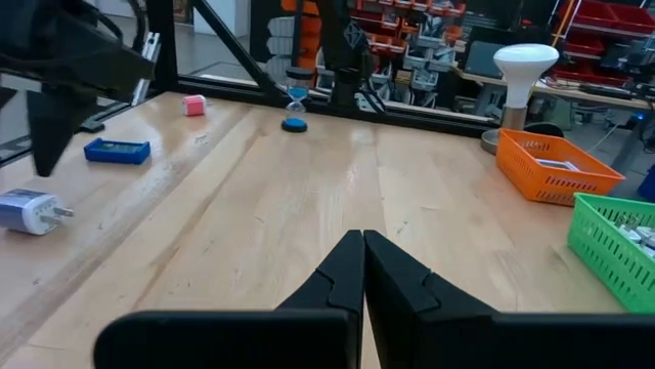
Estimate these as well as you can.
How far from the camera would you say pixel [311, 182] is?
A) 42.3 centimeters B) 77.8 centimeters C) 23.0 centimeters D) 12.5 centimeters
A) 42.3 centimeters

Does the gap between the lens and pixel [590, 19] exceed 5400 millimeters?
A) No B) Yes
A) No

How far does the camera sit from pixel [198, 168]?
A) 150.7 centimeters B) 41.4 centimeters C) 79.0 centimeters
B) 41.4 centimeters

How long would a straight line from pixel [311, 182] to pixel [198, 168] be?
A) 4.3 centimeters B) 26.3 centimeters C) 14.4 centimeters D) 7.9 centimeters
C) 14.4 centimeters

